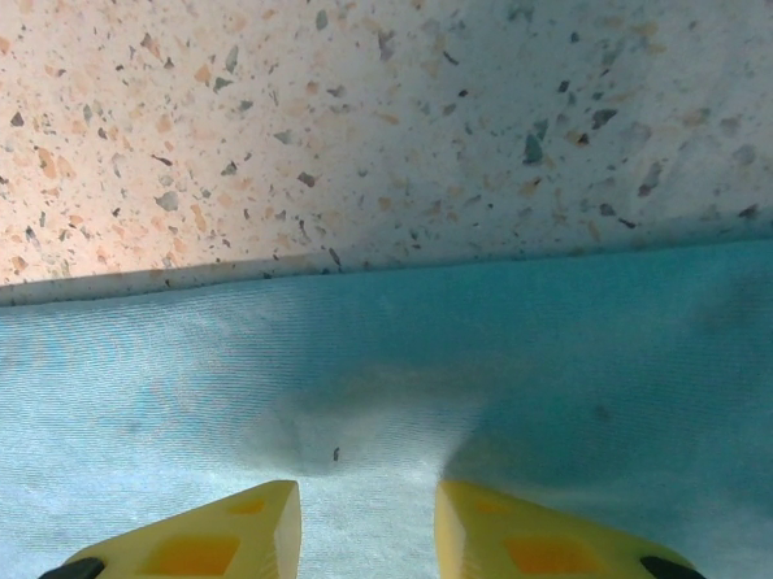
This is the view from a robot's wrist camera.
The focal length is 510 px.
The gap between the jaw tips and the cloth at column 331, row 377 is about 25mm.
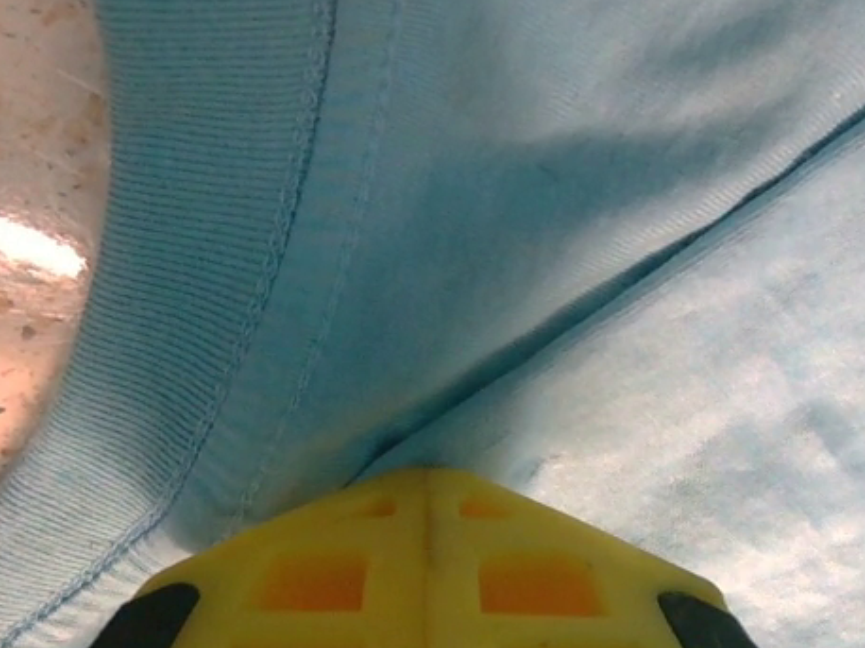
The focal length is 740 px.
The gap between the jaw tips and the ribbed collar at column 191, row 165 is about 52mm.
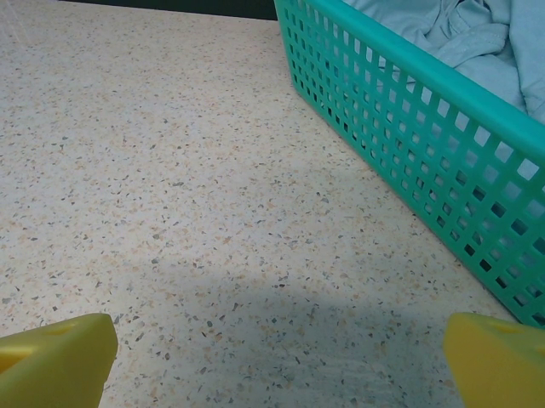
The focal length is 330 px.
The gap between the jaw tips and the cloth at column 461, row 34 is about 286mm.
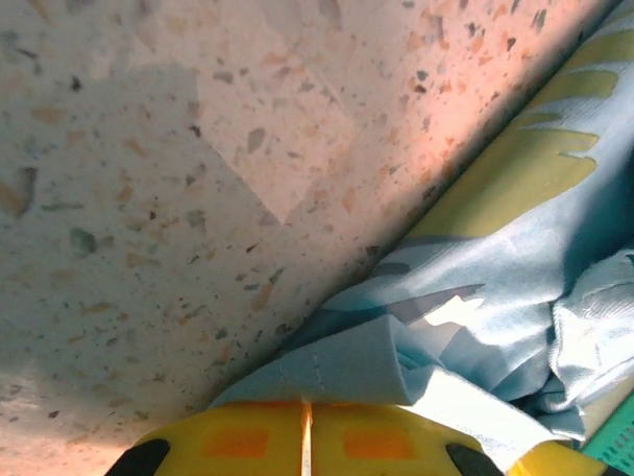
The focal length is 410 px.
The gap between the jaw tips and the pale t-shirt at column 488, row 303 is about 53mm.
